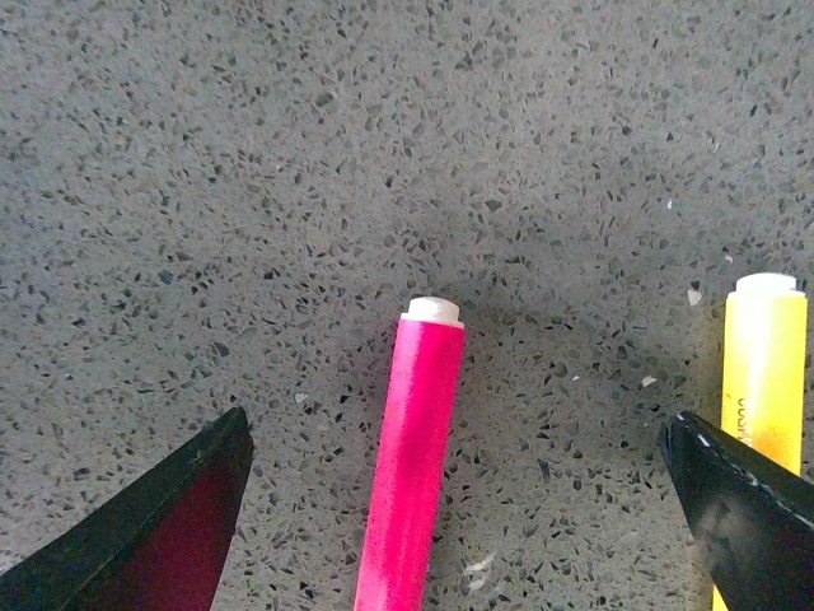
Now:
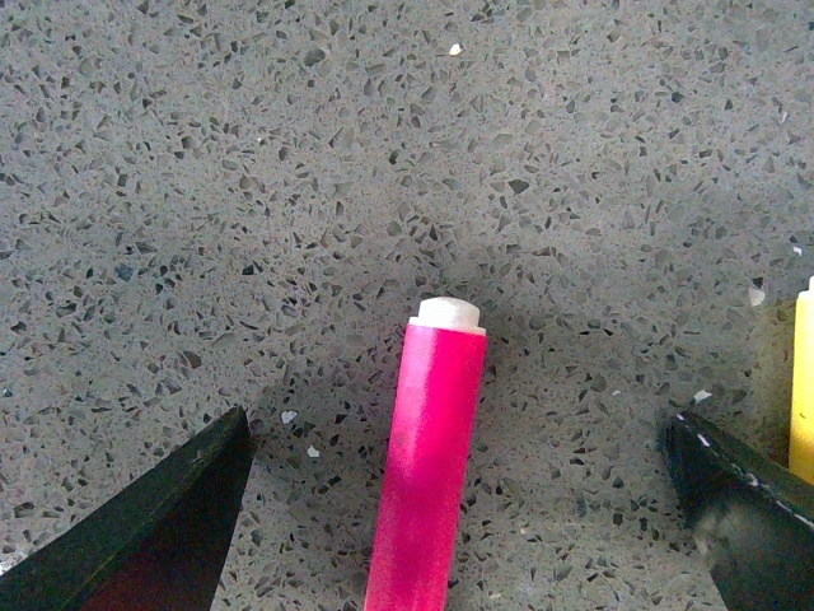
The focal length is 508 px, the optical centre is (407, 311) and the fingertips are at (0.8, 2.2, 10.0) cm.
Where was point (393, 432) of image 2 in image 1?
[386, 410]
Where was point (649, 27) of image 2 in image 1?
[602, 73]
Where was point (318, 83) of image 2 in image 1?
[327, 120]
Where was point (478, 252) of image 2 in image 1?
[460, 260]
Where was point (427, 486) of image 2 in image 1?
[413, 460]
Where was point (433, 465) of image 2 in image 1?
[418, 441]
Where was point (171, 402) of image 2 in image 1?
[203, 385]
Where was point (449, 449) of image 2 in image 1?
[433, 427]
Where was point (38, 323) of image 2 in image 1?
[95, 319]
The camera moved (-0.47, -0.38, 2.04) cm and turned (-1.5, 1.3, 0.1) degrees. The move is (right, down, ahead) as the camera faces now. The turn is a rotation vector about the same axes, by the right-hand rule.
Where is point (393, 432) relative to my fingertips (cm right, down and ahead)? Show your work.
Same point in image 1: (386, 410)
Lens distortion: small
Corrected for the turn = (386, 410) rotated by (1.5, -1.3, -0.1) degrees = (375, 396)
Shift in y = 396 - 432 = -36 px
Pixels from centre = 396 - 311 = 85 px
Depth = (focal length · move down - pixels from centre · move ahead) / shift = (508 · (-0.38) - 85 · 2.04) / (-36) = (-193.04 - 173.4) / (-36) = -366.44 / (-36) = 10.2 cm
Right of the camera = (x - centre x) · depth / focal length = (393 - 407) · 10.2 / 508 = -0.3 cm
Down from the camera = (y - centre y) · depth / focal length = (432 - 311) · 10.2 / 508 = 2.4 cm
From the fingertips = (right, down, depth) - fingertips = (-0.3, 2.4, 10.2) - (0.8, 2.2, 10.0) = (-1.1, 0.2, 0.2) cm
Between the fingers? yes
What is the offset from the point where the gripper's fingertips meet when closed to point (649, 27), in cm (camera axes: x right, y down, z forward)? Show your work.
Same point in image 1: (602, 73)
Lens distortion: small
Corrected for the turn = (602, 73) rotated by (1.5, -1.3, -0.1) degrees = (591, 58)
Shift in x = 591 - 649 = -58 px
Pixels from centre = 591 - 407 = 184 px
Depth = (focal length · move right - pixels from centre · move ahead) / shift = (508 · (-0.47) - 184 · 2.04) / (-58) = (-238.76 - 375.36) / (-58) = -614.12 / (-58) = 10.6 cm
Right of the camera = (x - centre x) · depth / focal length = (649 - 407) · 10.6 / 508 = 5.0 cm
Down from the camera = (y - centre y) · depth / focal length = (27 - 311) · 10.6 / 508 = -5.9 cm
From the fingertips = (right, down, depth) - fingertips = (5.0, -5.9, 10.6) - (0.8, 2.2, 10.0) = (4.2, -8.1, 0.6) cm
Between the fingers? no
